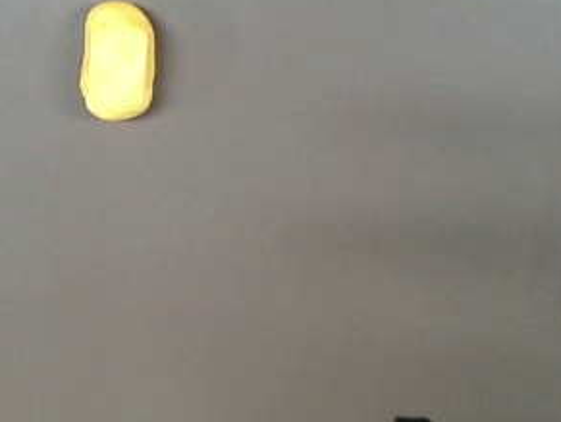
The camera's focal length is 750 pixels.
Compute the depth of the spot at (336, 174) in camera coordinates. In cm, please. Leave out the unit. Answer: 62.7
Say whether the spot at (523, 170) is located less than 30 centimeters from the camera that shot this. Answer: no
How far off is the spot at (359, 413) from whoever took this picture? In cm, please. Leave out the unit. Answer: 68.3
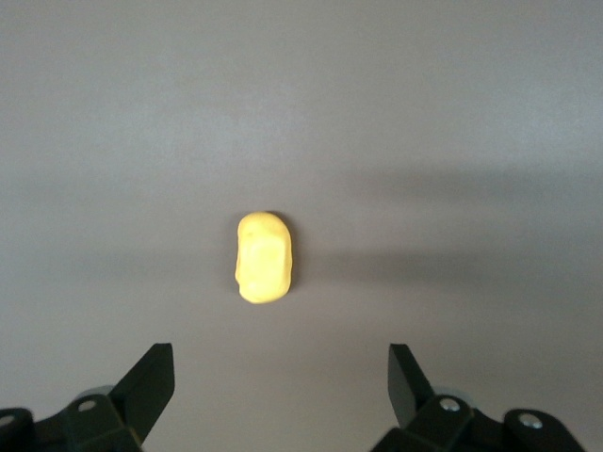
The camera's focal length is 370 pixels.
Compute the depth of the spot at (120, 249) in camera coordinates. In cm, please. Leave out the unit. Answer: 39.0
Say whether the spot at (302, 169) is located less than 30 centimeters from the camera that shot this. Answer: no
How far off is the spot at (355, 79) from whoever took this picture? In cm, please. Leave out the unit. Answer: 34.0
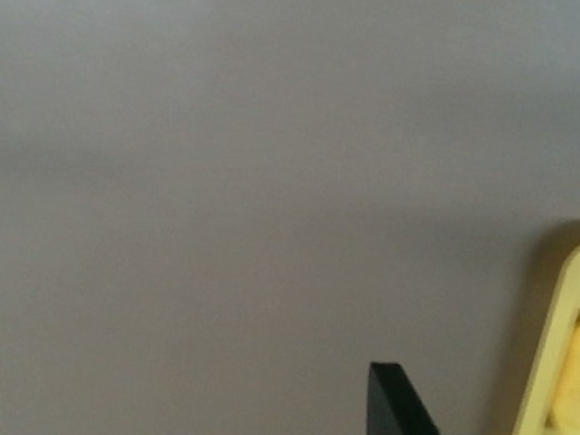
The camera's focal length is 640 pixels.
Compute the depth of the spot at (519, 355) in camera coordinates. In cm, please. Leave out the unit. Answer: 48.6
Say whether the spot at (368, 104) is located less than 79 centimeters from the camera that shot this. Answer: yes
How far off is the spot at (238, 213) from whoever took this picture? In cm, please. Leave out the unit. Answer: 47.2
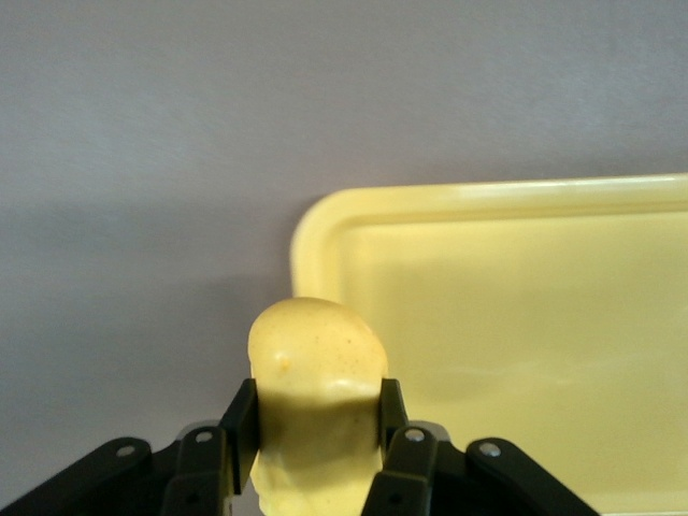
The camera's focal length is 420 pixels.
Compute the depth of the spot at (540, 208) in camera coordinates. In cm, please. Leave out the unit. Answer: 23.5
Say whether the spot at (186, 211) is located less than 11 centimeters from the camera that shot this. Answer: no
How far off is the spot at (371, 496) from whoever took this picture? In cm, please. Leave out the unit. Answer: 8.6
